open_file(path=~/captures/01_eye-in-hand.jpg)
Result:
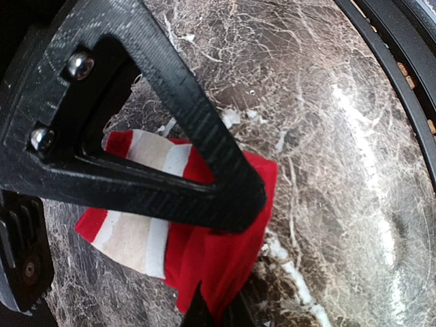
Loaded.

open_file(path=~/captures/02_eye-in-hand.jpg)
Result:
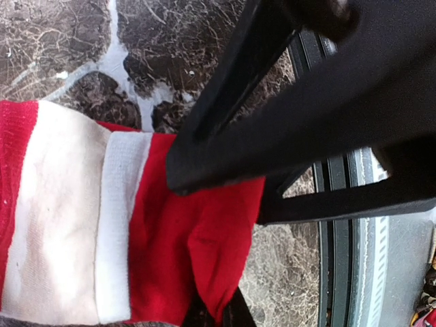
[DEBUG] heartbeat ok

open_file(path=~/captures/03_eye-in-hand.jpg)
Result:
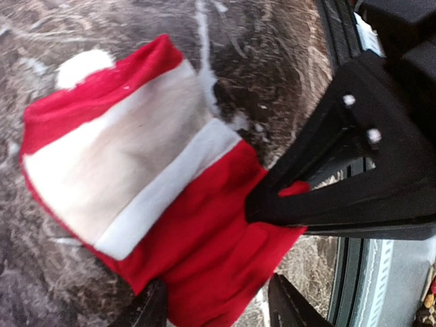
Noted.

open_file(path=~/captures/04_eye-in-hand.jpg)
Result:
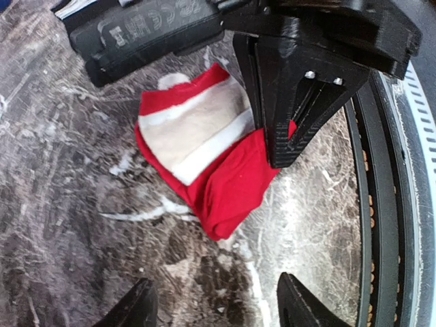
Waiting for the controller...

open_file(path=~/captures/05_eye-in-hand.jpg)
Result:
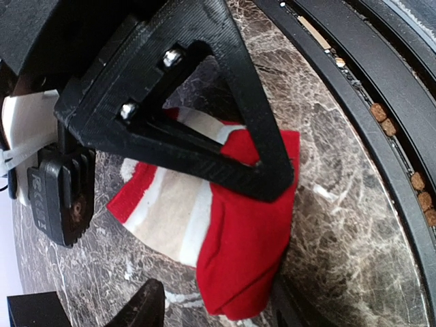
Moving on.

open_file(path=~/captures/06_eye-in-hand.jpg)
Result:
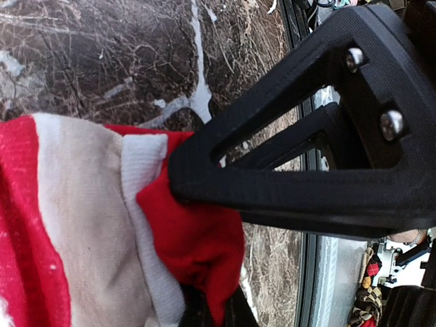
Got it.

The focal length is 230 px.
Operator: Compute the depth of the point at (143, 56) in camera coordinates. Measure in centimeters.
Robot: Approximately 8.5 centimetres.
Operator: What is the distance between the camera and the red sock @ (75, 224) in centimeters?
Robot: Approximately 5.8 centimetres.
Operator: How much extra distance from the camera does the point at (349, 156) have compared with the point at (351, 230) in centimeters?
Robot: Approximately 2.0 centimetres.
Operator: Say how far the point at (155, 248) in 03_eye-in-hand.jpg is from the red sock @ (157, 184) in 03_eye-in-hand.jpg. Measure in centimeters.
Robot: Approximately 2.6 centimetres.
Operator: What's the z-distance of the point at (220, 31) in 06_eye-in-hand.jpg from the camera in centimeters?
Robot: Approximately 12.1 centimetres.
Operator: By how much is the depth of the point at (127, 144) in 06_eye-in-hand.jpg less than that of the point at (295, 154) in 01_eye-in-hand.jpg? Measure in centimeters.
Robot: 3.2 centimetres.
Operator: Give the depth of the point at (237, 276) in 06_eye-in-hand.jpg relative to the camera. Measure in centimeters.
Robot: Approximately 7.5 centimetres.
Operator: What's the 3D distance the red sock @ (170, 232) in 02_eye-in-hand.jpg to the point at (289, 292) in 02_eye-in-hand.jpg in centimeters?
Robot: Approximately 10.0 centimetres.
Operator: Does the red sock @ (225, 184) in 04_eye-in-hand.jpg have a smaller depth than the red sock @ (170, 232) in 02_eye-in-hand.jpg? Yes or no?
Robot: No.
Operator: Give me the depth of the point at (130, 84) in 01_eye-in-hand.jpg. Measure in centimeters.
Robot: Approximately 7.8 centimetres.
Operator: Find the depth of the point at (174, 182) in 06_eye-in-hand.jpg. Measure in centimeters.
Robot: Approximately 7.3 centimetres.
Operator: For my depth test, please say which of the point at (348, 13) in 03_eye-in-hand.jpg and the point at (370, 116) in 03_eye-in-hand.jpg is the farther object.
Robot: The point at (348, 13) in 03_eye-in-hand.jpg.
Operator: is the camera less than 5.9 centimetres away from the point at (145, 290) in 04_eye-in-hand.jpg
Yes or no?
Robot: No.
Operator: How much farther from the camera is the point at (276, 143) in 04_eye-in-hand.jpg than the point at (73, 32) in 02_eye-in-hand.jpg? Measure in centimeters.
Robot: 4.3 centimetres.
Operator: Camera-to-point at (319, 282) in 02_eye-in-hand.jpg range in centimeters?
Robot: Approximately 14.2 centimetres.
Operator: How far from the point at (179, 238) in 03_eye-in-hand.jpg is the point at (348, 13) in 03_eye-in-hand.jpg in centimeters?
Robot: Approximately 29.1 centimetres.
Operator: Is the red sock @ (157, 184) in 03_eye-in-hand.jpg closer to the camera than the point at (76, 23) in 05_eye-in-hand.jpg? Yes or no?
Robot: No.
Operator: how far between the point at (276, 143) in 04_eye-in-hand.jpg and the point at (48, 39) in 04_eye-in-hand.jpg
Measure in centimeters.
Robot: Approximately 27.9 centimetres.
